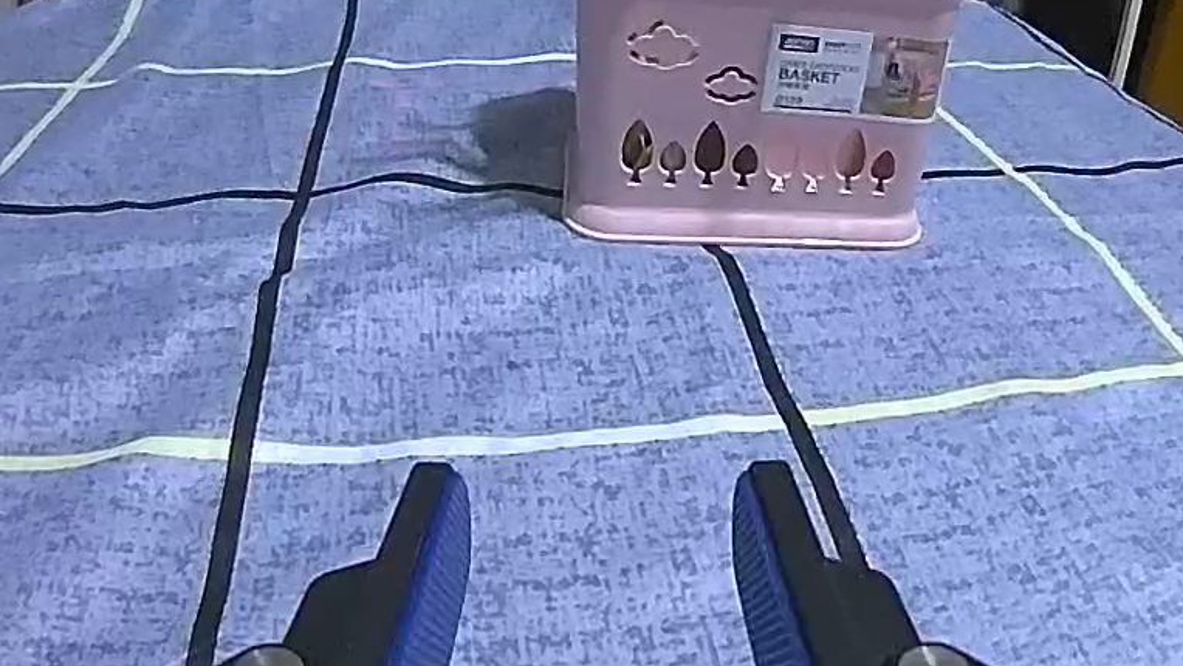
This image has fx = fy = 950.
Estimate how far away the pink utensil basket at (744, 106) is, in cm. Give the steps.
True span ≈ 13.9 cm
Edges: (574, 41), (945, 59)
Apparent span = √((945 - 574)² + (59 - 41)²) = 371 px
Depth = focal length × true span / apparent span = 950 × 13.9 / 371 = 35.6 cm
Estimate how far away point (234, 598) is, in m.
0.21
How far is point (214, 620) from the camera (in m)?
0.20
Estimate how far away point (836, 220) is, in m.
0.37
